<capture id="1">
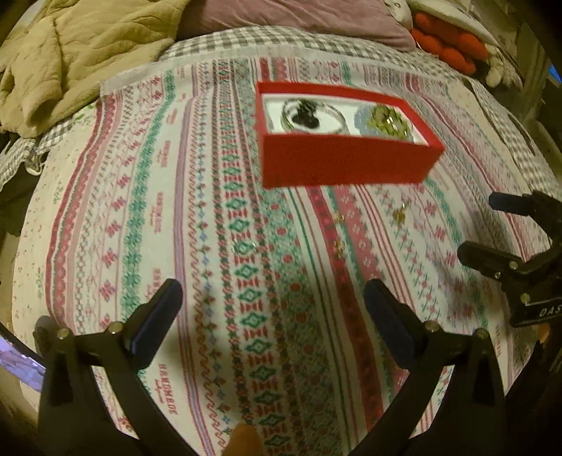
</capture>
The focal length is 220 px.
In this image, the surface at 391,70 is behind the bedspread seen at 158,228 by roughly 15 cm.
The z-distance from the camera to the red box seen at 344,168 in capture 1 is 17 cm.
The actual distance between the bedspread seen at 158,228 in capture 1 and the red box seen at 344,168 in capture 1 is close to 16 cm.
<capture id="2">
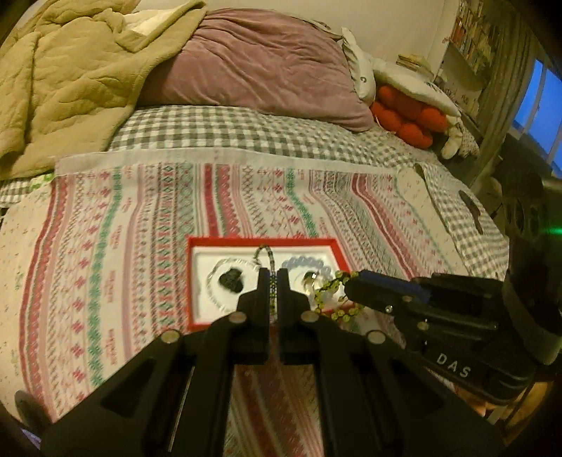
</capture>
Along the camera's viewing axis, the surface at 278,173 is 38 cm out.
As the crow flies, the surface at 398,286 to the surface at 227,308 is 15 cm.
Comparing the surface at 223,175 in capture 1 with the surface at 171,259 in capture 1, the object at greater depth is the surface at 223,175 in capture 1.
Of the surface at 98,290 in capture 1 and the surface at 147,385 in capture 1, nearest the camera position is the surface at 147,385 in capture 1.
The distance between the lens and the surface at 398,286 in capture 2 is 12 cm.
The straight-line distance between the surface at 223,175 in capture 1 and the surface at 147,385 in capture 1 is 18 cm.
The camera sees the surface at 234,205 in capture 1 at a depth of 17 cm.
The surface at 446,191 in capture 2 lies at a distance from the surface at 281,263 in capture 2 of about 65 cm.
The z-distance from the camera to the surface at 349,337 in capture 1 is 12 cm.
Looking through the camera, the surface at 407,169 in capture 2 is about 55 cm away.
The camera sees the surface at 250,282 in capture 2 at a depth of 22 cm.
